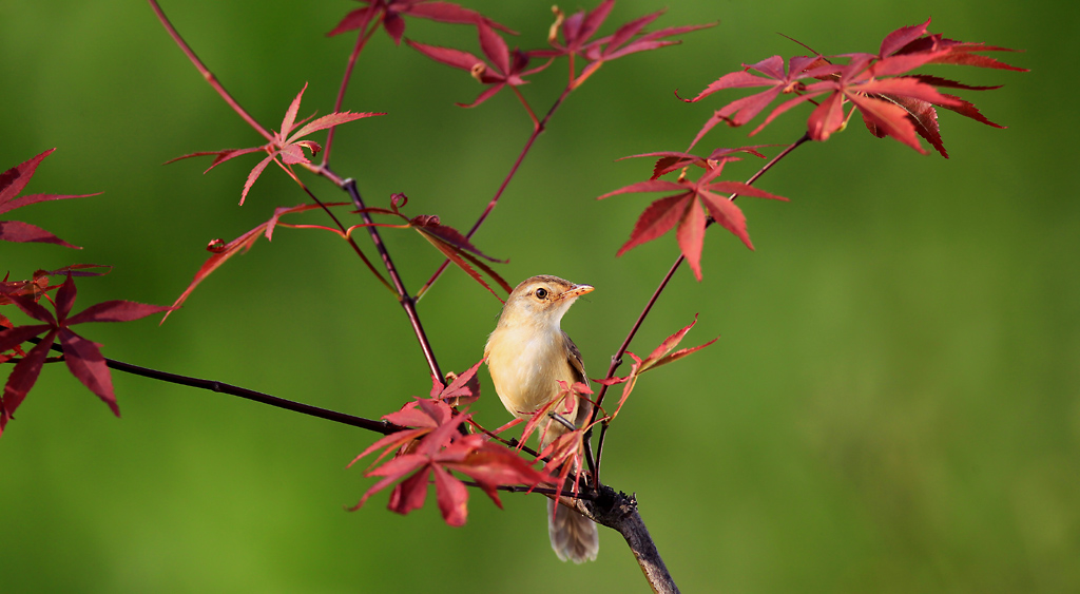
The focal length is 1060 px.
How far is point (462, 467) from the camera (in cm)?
38.3
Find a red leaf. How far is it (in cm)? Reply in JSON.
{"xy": [284, 141], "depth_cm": 47.7}
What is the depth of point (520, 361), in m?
0.690
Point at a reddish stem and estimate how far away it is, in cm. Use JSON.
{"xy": [650, 306], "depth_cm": 46.6}
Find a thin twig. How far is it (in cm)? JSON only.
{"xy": [250, 396], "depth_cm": 43.7}
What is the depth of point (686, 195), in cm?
40.1
